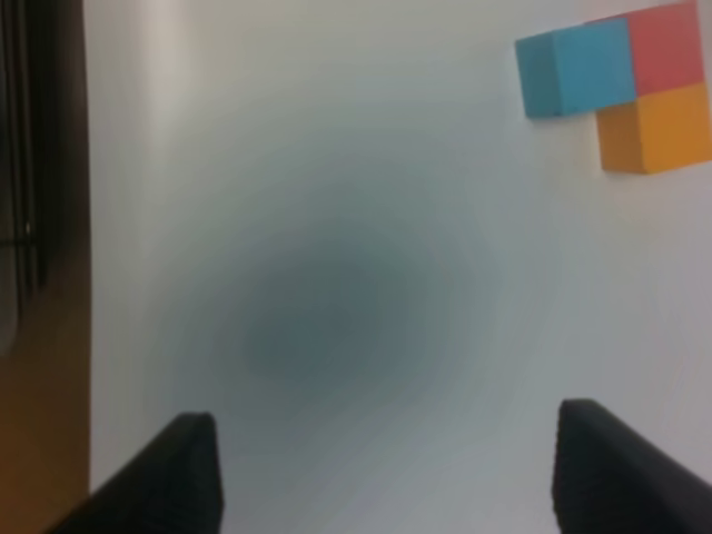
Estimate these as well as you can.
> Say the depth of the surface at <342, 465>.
39.3 cm
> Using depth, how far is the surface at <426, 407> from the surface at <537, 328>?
8.2 cm
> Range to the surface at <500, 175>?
38.6 cm
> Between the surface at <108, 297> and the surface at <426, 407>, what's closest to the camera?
The surface at <108, 297>
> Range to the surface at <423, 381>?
39.7 cm
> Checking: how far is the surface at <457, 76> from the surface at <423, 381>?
17.4 cm
